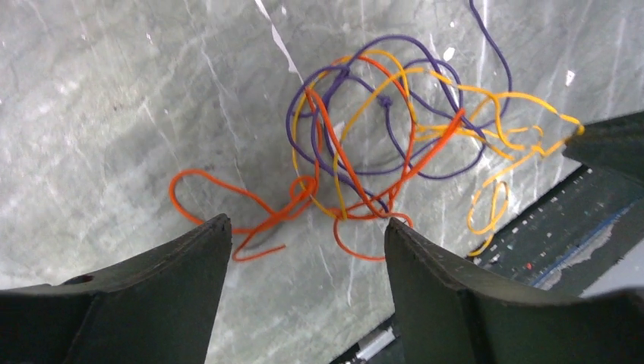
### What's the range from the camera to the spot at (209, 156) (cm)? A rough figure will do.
roughly 15 cm

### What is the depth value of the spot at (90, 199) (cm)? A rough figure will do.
roughly 14 cm

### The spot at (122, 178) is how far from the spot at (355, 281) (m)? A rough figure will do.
roughly 0.14 m

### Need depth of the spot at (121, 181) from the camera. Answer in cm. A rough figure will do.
roughly 14 cm

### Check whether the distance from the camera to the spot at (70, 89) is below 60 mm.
no

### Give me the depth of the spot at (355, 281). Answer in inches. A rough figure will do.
roughly 8 in

